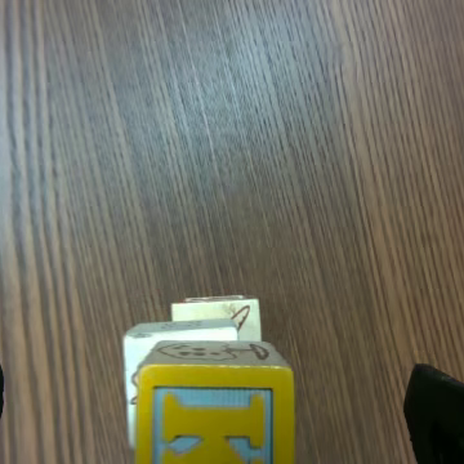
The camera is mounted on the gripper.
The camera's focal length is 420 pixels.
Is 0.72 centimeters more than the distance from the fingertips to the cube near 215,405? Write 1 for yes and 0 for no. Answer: 0
